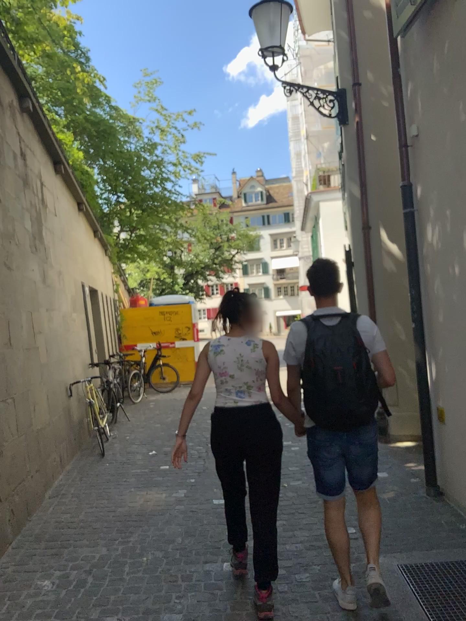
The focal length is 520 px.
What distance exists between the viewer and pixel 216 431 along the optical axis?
9.22ft

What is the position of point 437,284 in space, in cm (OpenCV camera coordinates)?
(158, -19, 405)

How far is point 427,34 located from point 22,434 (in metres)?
4.32

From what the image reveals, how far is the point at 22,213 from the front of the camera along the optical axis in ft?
16.3

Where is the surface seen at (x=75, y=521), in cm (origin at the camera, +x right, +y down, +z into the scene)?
(-126, 169, 414)

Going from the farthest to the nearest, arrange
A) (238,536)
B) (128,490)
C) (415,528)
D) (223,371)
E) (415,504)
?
(128,490)
(415,504)
(415,528)
(238,536)
(223,371)

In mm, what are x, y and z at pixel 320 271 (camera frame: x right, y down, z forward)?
(448, -192, 2705)

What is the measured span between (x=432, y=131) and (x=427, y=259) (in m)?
0.97

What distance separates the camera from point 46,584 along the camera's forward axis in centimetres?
308

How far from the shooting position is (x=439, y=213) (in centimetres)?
388

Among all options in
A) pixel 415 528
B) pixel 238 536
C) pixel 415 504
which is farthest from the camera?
pixel 415 504

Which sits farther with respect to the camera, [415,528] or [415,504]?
[415,504]

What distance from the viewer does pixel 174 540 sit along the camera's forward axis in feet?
11.9

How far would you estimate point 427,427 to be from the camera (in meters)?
4.31

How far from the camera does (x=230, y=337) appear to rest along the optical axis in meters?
2.84

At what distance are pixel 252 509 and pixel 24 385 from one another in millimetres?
2521

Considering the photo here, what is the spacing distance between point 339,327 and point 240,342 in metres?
0.56

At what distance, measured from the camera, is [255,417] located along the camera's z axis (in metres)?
2.76

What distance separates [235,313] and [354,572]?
1.48m

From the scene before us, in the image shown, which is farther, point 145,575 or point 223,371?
point 145,575

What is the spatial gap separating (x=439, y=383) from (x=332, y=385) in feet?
7.00

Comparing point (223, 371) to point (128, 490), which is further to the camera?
point (128, 490)

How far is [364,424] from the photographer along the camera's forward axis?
2.44 m
